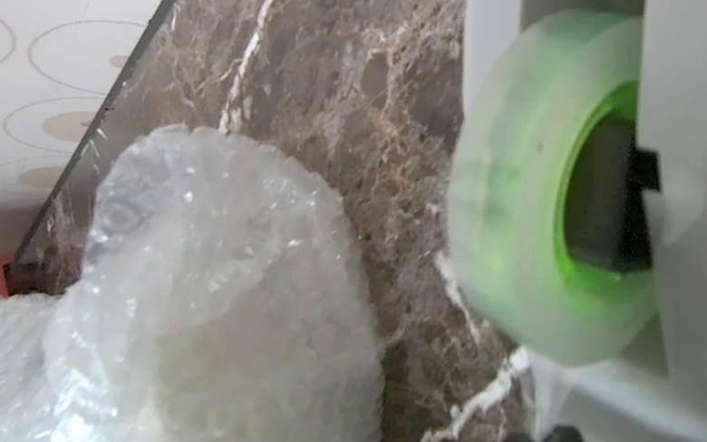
The distance between the camera and the spot at pixel <287, 243> comes out to 20 centimeters.
The spot at pixel <75, 103> has a depth from the camera of 54 centimeters.
In this image, the depth of the spot at pixel <218, 437> is roughly 18 centimeters.
The spot at pixel <218, 437> and the spot at pixel <75, 103> sit about 42 centimeters from each other.
The real-world distance between the spot at pixel <284, 91> and the spot at pixel <519, 228> is approximately 19 centimeters.
